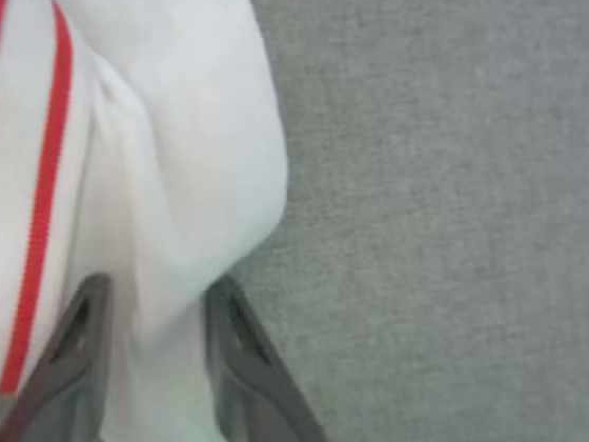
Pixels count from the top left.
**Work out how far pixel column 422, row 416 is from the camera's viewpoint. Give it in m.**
0.136 meters

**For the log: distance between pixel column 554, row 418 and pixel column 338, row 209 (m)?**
0.082 meters

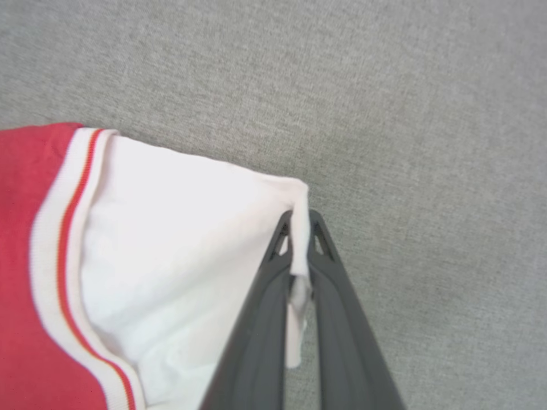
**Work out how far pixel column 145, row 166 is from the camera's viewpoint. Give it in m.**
0.137 meters

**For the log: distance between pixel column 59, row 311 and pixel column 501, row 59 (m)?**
0.280 meters

